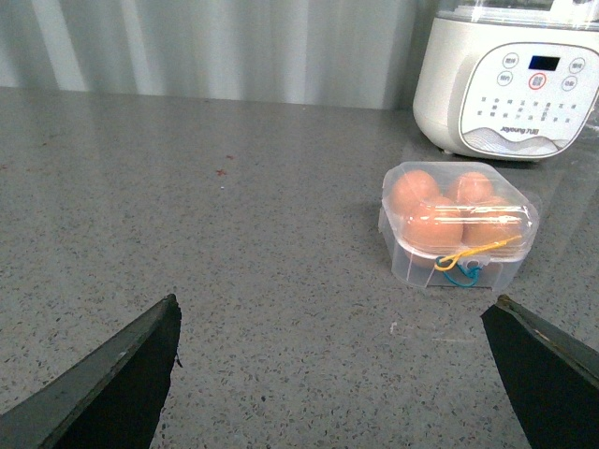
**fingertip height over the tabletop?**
106 mm

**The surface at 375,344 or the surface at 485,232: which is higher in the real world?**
The surface at 485,232

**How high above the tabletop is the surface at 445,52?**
134 mm

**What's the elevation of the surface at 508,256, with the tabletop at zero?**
31 mm

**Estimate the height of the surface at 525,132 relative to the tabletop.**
56 mm

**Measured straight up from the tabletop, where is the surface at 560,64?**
134 mm

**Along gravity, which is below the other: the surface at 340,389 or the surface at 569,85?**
The surface at 340,389

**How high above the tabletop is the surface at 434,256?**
30 mm

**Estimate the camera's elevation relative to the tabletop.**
176 mm

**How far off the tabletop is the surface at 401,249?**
27 mm

